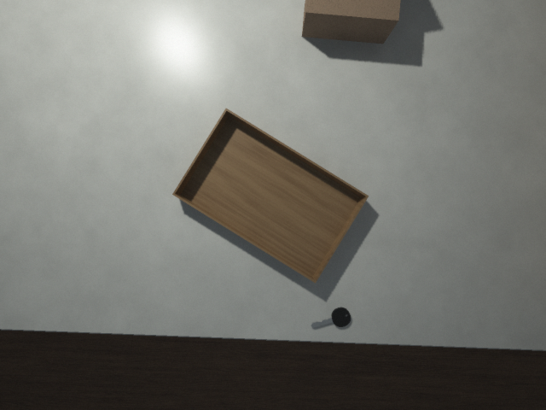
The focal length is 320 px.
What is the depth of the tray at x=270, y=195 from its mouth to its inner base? 23 mm
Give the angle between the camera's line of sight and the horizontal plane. 89°
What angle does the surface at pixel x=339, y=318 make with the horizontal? 0°
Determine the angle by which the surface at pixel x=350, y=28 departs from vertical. 0°
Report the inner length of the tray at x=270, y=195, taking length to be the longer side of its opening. 211 mm
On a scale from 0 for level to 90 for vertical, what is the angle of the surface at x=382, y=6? 0°
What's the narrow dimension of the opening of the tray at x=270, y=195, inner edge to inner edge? 126 mm
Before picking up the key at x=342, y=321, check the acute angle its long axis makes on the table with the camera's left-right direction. 25°
